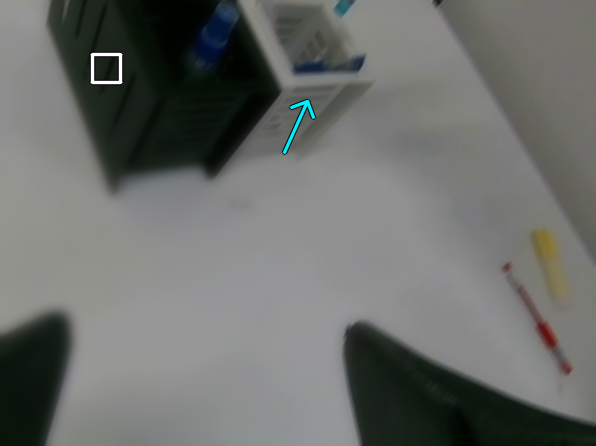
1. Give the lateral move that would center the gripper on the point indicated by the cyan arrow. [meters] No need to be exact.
From here, 0.08 meters to the right.
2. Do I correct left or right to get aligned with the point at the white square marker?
Left, no doubt.
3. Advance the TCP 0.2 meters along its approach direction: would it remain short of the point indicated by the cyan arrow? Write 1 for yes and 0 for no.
1
